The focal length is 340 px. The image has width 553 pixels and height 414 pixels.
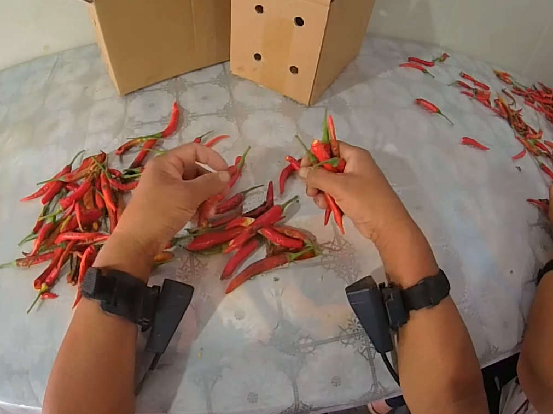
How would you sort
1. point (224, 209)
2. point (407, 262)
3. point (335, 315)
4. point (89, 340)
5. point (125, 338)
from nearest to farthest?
point (89, 340) < point (125, 338) < point (407, 262) < point (335, 315) < point (224, 209)

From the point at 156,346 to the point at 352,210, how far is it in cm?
21.6

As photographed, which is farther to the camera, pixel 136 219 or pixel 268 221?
pixel 268 221

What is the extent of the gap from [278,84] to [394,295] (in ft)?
1.198

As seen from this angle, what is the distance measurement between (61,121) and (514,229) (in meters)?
0.746

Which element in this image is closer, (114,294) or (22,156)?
(114,294)

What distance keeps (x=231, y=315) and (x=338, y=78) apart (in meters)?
0.451

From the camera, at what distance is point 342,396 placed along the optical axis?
295 mm

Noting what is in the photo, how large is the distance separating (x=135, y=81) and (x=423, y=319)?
1.709 feet

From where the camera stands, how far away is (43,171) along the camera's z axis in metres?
0.399

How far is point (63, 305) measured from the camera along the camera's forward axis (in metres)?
0.302

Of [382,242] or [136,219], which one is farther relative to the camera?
[382,242]

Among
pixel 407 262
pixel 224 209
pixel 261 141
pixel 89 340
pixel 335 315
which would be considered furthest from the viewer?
pixel 261 141

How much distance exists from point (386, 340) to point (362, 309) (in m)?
0.041

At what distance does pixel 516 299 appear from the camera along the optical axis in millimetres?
370

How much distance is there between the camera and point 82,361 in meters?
0.214

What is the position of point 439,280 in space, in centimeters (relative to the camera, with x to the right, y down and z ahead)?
(15.6, 6.4, 28.6)

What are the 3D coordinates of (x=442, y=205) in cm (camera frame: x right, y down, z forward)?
(23.7, -0.8, 43.9)

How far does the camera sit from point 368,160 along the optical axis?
12.72 inches

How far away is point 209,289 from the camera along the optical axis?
33.5 cm

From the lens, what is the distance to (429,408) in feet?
0.816

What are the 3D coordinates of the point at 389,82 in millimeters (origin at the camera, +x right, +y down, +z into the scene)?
(222, -244, 595)

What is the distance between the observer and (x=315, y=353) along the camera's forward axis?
0.312 m
